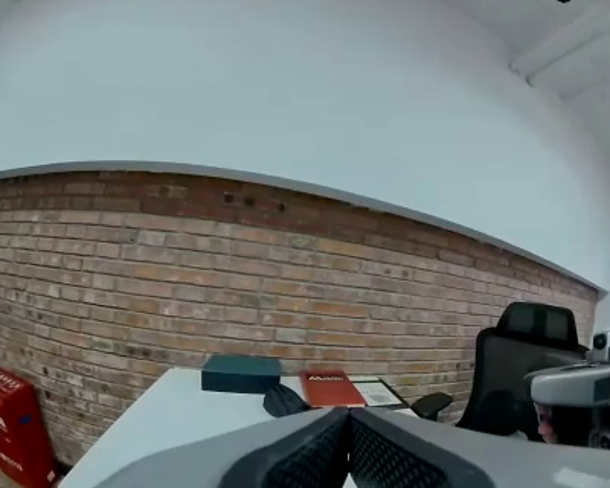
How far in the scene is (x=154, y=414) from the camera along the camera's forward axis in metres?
0.430

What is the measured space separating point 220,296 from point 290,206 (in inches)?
16.21

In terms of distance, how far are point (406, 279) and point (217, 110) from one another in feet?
3.101

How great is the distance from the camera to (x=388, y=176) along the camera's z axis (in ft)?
2.611

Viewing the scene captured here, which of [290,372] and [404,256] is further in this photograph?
[404,256]

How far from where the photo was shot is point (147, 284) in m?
0.770

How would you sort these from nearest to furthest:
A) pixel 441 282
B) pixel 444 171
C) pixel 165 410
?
pixel 165 410
pixel 444 171
pixel 441 282

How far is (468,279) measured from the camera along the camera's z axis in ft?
3.101

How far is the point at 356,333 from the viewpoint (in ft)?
2.737

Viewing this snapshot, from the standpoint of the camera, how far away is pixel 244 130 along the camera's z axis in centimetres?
75.0

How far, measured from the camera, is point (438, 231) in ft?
3.129

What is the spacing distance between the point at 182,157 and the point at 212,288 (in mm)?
443

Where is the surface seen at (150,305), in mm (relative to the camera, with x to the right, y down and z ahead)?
(-569, 197, 758)

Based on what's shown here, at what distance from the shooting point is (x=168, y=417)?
1.411 ft

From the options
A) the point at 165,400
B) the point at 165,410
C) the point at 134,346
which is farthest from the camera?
the point at 134,346

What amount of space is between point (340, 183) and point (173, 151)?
54.7 centimetres

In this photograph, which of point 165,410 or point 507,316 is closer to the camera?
point 165,410

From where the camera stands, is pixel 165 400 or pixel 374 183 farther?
pixel 374 183

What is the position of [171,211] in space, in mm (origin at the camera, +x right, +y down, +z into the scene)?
(-485, -133, 822)

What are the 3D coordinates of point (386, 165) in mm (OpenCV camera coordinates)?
(283, -291, 801)

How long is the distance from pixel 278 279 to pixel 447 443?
0.800 meters

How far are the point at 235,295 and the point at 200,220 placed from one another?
297 millimetres

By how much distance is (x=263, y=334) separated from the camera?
79.0 cm
